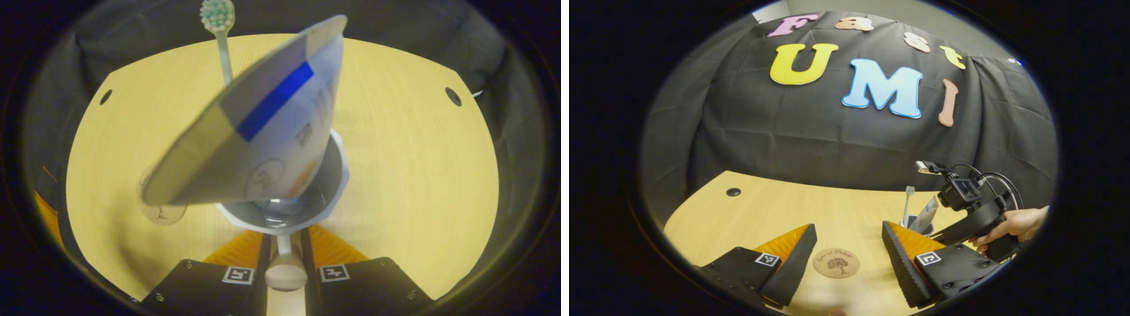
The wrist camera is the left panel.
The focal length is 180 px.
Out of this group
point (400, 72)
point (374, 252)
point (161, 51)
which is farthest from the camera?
point (161, 51)

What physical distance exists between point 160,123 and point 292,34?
1.029 ft

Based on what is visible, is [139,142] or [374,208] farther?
[139,142]

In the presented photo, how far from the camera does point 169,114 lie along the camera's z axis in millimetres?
216

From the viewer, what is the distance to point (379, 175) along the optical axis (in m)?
0.176

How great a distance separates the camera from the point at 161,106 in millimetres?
223

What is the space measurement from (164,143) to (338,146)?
22.3cm

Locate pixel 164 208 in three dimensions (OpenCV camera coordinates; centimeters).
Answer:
(-14.6, 7.4, 17.3)

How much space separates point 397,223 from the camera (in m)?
0.157

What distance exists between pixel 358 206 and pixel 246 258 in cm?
13.2

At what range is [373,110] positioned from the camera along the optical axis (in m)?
0.203

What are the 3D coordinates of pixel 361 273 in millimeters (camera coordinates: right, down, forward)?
(38, 64, 59)

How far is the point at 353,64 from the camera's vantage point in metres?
0.233

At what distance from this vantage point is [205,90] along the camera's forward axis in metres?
0.226

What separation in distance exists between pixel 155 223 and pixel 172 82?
26.0 cm

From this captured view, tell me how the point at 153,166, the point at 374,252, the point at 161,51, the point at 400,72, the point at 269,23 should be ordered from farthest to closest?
1. the point at 161,51
2. the point at 269,23
3. the point at 400,72
4. the point at 153,166
5. the point at 374,252

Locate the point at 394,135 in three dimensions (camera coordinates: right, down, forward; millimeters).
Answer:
(148, -32, 190)

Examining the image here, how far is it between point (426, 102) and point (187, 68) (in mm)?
438

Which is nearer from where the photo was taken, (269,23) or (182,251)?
(182,251)

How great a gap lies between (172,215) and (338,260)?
188mm

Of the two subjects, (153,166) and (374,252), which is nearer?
(374,252)

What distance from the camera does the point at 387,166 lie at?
0.179 m

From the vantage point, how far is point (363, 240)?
0.155m
